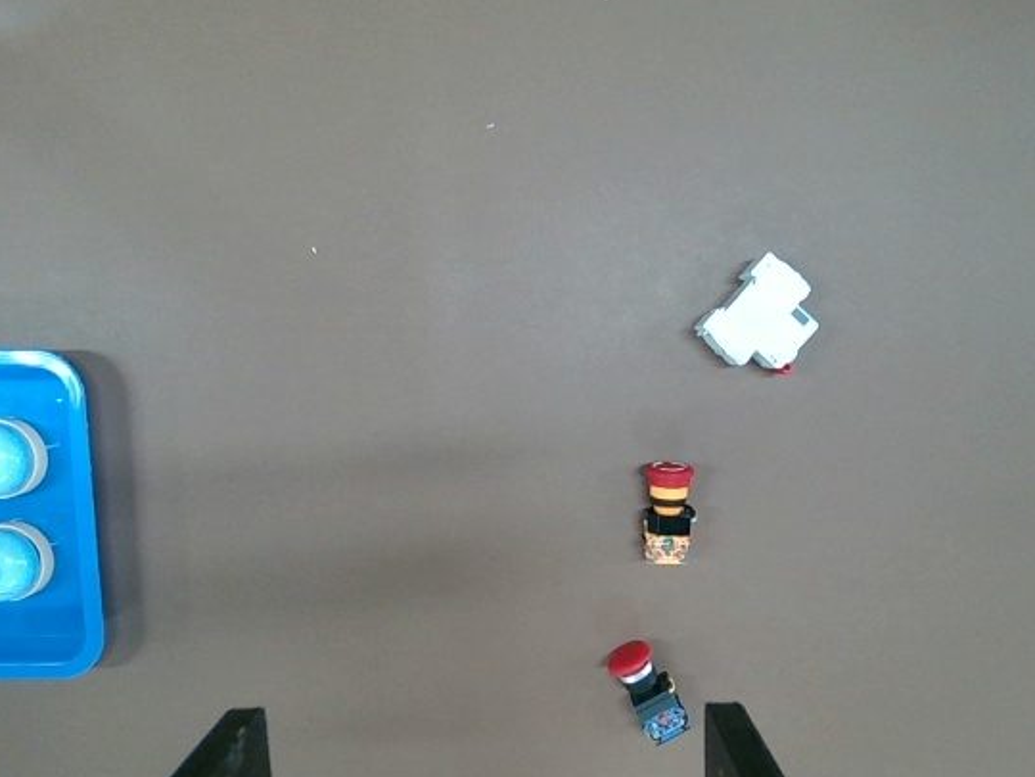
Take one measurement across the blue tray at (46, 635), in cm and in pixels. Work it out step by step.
True size ≈ 26.4 cm
Edge pixels: (10, 352), (10, 678)
Apparent size = 678 - 352 = 326 px
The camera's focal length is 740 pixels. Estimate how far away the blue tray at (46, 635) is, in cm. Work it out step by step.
Depth = focal length * true size / apparent size = 740 * 26.4 / 326 = 59.9 cm
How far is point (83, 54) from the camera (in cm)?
56.2
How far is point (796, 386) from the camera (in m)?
0.589
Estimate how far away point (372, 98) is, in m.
0.564
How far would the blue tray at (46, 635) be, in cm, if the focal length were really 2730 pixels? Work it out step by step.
Depth = focal length * true size / apparent size = 2730 * 26.4 / 326 = 221.1 cm
